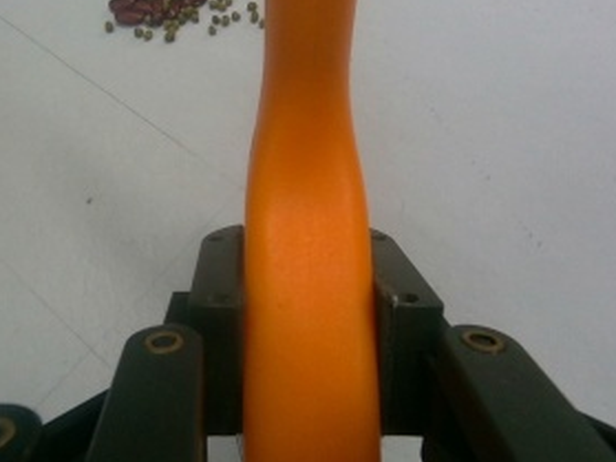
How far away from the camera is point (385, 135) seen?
0.23 m

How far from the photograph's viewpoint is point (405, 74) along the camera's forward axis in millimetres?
243

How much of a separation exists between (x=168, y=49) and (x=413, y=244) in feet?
0.52

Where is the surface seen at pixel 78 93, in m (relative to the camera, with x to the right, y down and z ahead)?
(-0.116, -0.070, 0.232)

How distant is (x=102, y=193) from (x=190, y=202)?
0.136 ft

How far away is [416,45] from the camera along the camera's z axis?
25.1cm

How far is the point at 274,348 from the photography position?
0.08 meters

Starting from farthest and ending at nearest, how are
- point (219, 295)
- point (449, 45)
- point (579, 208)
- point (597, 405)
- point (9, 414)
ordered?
1. point (449, 45)
2. point (579, 208)
3. point (597, 405)
4. point (219, 295)
5. point (9, 414)

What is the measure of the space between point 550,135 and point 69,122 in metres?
0.23

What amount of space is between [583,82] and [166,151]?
200 mm

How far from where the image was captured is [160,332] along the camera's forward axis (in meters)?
0.07

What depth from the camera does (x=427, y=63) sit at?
24.6 cm

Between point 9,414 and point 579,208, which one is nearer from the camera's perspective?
point 9,414

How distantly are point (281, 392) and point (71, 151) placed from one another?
0.19 metres

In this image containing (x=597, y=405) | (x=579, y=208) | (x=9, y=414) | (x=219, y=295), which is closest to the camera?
(x=9, y=414)

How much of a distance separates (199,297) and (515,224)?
6.78 inches

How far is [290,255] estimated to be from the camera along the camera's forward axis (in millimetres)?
83

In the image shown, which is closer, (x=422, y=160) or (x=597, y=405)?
(x=597, y=405)

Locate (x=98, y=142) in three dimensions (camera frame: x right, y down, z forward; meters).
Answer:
(-0.101, -0.043, 0.220)

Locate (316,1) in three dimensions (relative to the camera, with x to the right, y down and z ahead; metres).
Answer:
(0.001, -0.041, 0.087)

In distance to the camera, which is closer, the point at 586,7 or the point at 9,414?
the point at 9,414

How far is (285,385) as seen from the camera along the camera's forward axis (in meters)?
0.07

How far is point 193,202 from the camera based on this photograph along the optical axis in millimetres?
211
